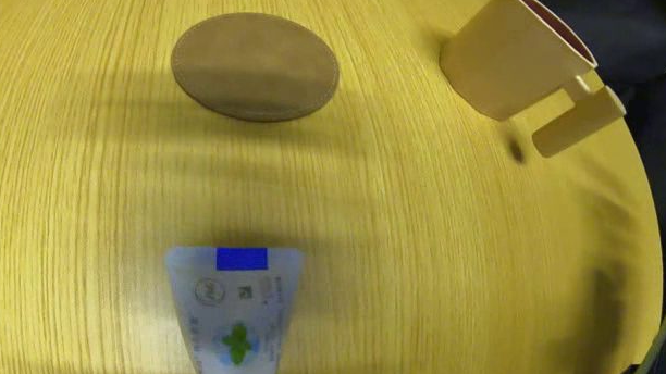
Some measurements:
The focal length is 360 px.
- Is the spot at column 427, row 222 in excess of 0.09 metres from the lens? Write 1 for yes and 0 for no.
- 1
- What's the distance from my viewpoint to the spot at column 404, row 175?
- about 0.202 metres
- How far into the scene is the spot at column 368, row 306, counting from the camera?
- about 0.166 metres
- Which is the closer of the two, the spot at column 387, row 261 or the spot at column 432, row 114?
- the spot at column 387, row 261
- Camera distance of the spot at column 79, row 134?
- about 0.142 metres
- I want to know how far the spot at column 512, row 211 is from the camera.
- about 0.232 metres
